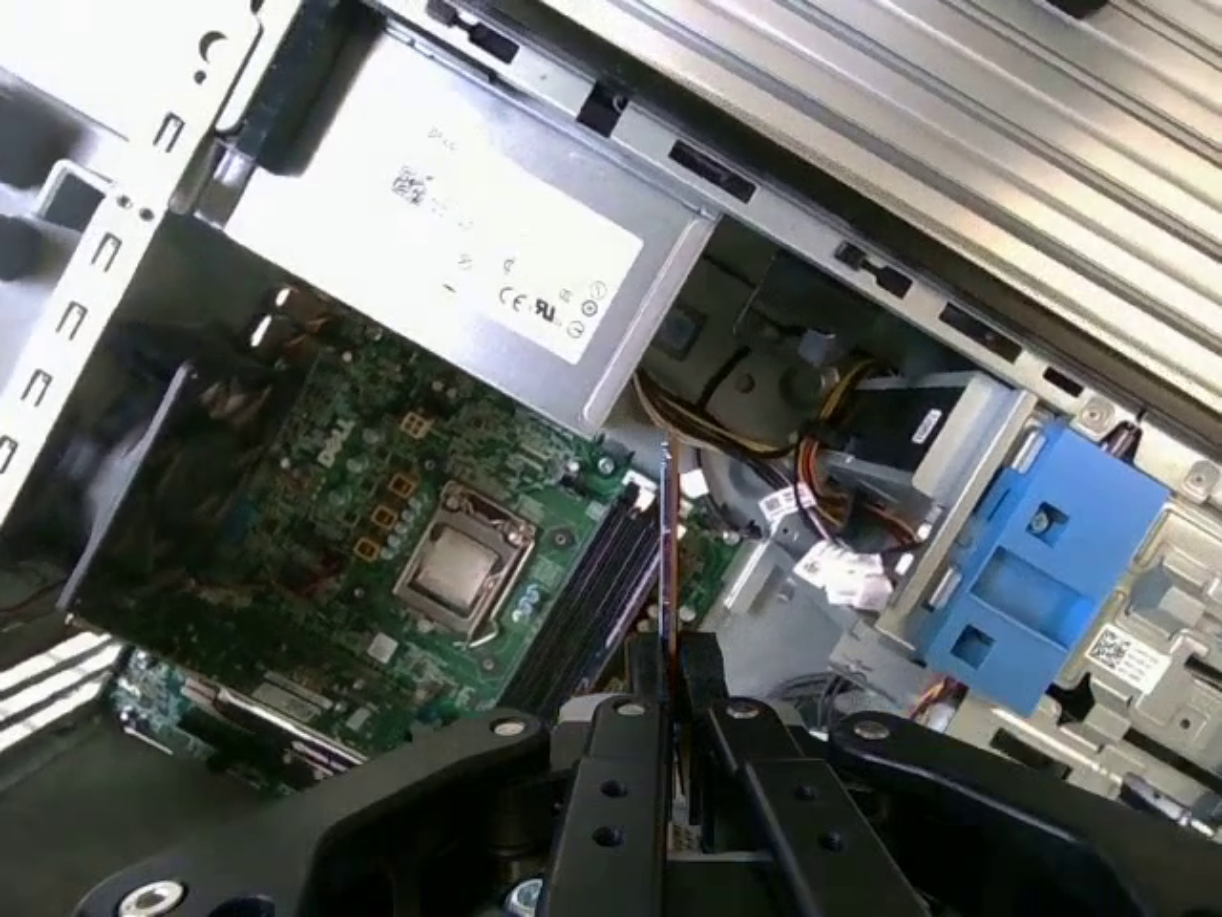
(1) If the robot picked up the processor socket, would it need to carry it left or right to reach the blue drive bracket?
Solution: right
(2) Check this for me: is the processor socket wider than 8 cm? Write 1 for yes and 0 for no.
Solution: 0
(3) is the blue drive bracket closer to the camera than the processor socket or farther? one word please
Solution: closer
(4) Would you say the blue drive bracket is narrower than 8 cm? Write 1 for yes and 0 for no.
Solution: 1
